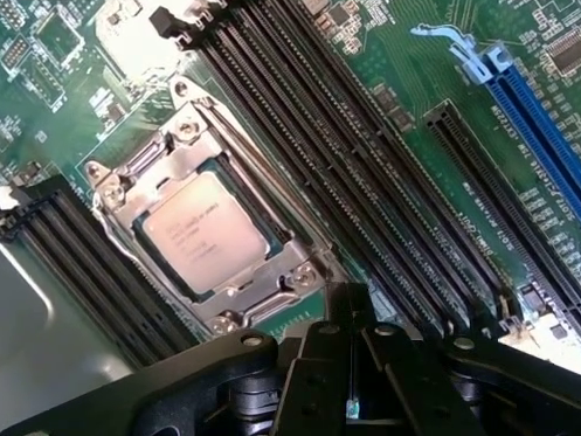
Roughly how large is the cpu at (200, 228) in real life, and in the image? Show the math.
True size ≈ 3.8 cm
Edge pixels: (174, 195), (235, 274)
Apparent size = √((235 − 174)² + (274 − 195)²) = 100 px
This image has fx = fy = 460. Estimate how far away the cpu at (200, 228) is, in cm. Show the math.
Distance = focal length × true size / apparent size = 460 × 3.8 / 100 = 17.5 cm
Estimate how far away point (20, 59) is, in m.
0.183
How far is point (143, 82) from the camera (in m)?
0.171
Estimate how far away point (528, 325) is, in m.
0.160
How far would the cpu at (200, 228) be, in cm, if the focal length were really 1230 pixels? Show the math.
Distance = focal length × true size / apparent size = 1230 × 3.8 / 100 = 46.7 cm
